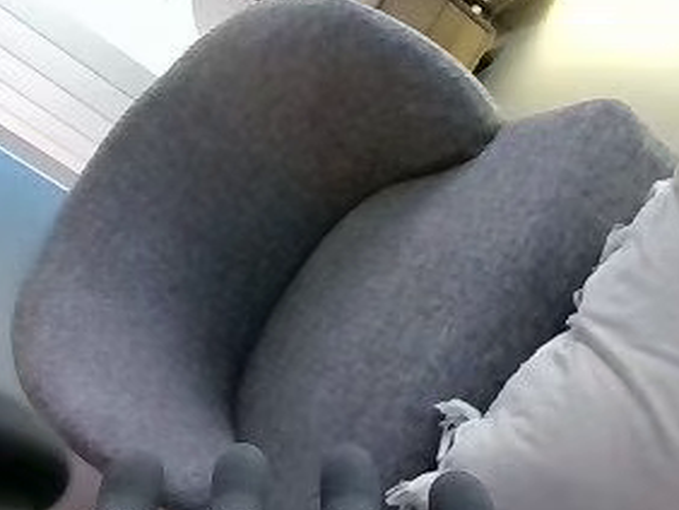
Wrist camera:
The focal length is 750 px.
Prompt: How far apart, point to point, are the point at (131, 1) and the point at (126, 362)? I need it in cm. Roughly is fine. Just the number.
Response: 148

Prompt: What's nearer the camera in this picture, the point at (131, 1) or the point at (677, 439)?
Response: point at (677, 439)

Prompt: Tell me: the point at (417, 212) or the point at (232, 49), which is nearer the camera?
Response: point at (417, 212)

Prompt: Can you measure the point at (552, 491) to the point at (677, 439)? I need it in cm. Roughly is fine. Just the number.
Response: 10

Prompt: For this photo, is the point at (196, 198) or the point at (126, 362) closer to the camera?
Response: point at (126, 362)

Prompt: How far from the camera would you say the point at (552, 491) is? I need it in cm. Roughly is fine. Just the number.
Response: 64

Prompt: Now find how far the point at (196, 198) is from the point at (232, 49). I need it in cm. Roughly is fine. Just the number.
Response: 24

